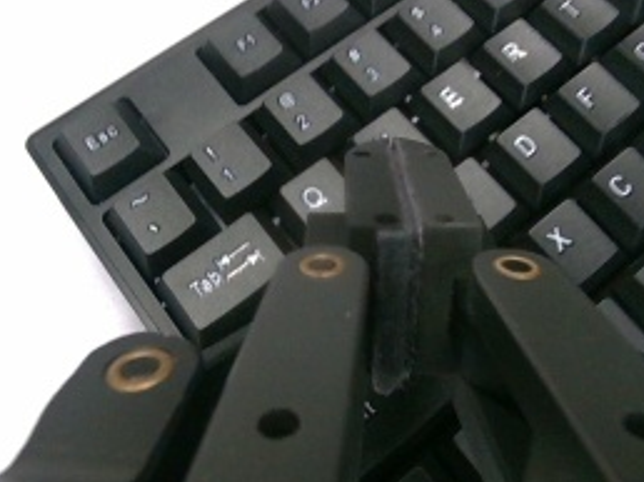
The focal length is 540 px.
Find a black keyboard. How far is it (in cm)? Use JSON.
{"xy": [637, 78], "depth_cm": 12.0}
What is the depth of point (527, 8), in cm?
12.9
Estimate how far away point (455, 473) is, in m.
0.096
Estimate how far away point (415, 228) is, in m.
0.078
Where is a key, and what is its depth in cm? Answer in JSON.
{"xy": [213, 283], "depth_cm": 10.4}
